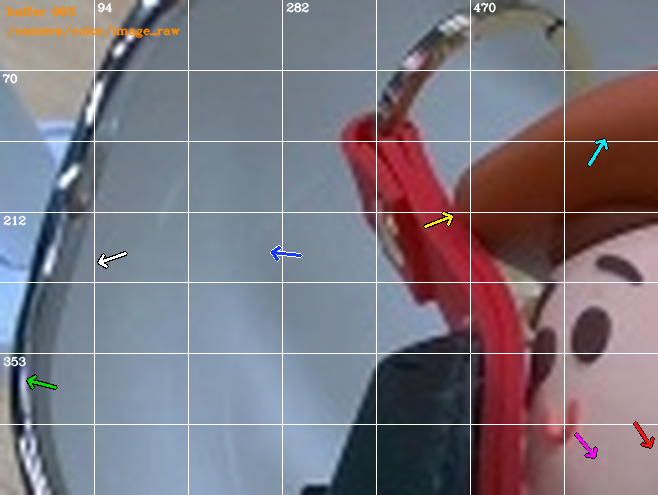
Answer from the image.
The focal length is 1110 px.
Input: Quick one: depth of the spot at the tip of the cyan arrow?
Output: 9.5 cm.
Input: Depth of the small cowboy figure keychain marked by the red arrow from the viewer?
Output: 8.7 cm.
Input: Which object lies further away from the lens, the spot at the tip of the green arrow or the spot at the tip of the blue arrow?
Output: The spot at the tip of the blue arrow.
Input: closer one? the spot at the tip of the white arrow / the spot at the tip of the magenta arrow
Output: The spot at the tip of the magenta arrow.
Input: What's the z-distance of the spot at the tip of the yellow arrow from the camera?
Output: 10.9 cm.
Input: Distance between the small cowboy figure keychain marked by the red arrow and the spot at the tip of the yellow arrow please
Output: 3.2 cm.
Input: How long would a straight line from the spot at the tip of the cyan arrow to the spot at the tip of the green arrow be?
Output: 6.7 cm.
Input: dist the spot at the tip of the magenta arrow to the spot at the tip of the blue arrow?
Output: 8.7 cm.
